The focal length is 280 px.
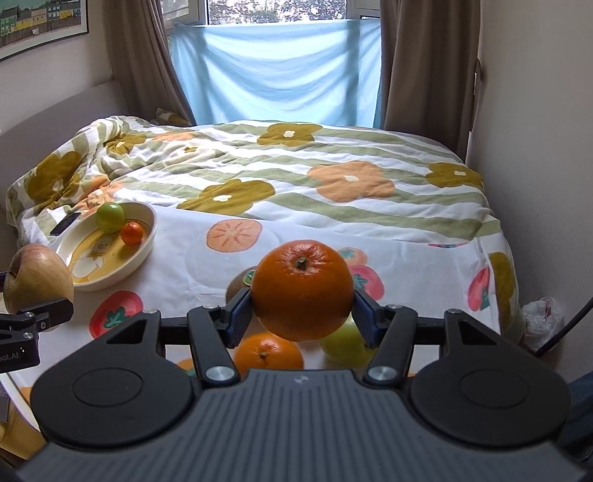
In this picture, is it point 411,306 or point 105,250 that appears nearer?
point 411,306

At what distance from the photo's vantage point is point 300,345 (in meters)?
0.26

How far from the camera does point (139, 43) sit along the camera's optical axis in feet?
4.04

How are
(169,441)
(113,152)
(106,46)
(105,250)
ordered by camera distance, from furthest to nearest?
(106,46)
(113,152)
(105,250)
(169,441)

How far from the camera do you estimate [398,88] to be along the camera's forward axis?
118.0 centimetres

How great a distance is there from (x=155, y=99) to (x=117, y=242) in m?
1.64

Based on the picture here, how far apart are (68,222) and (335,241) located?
0.96 meters

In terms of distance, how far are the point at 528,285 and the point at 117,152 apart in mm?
1740

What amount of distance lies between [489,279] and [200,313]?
1.048 ft

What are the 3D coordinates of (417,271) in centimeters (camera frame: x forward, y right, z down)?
(32.4, 14.9, 5.4)

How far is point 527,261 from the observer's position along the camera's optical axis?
2.220ft

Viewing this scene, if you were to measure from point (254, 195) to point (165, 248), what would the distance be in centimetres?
45.1

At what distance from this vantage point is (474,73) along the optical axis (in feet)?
3.15

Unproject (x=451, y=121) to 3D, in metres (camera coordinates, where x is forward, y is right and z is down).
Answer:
(1.198, 0.789, -0.560)

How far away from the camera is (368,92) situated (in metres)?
1.39

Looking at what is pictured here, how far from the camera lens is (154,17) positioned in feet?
3.63

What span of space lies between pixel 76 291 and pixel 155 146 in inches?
39.75

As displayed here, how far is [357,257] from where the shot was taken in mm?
350

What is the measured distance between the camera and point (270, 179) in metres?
0.86

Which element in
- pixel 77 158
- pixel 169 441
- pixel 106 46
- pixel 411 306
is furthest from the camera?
pixel 106 46

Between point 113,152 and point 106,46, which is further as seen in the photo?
point 106,46

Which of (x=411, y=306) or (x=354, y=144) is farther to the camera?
(x=354, y=144)

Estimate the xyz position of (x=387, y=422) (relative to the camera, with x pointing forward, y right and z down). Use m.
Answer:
(0.041, 0.017, 0.037)
